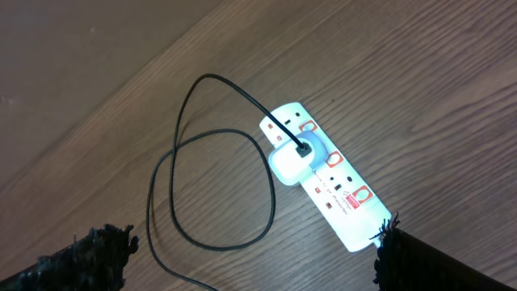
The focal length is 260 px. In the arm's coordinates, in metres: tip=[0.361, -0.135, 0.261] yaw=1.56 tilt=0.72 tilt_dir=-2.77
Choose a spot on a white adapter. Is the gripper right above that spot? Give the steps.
White adapter: pixel (287, 165)
Where the gripper would land: (320, 215)
Offset right in the picture ≈ -0.031 m
Offset up in the picture ≈ 0.060 m
Picture right, in the arm's axes = (cos(yaw), sin(yaw)) = (cos(1.56), sin(1.56)) = (0.011, 1.000)
Picture up, in the arm's axes = (-sin(yaw), cos(yaw)) = (-1.000, 0.011)
Move = offset right × picture right + offset up × picture up = -0.031 × (0.011, 1.000) + 0.060 × (-1.000, 0.011) = (-0.060, -0.030) m
Target = tip + move = (0.361, -0.135) + (-0.060, -0.030) = (0.301, -0.165) m
Distance to move = √((-0.060)² + (-0.030)²) = 0.067 m
Lined up (within 0.02 m)? 0.067 ≥ 0.02, so no
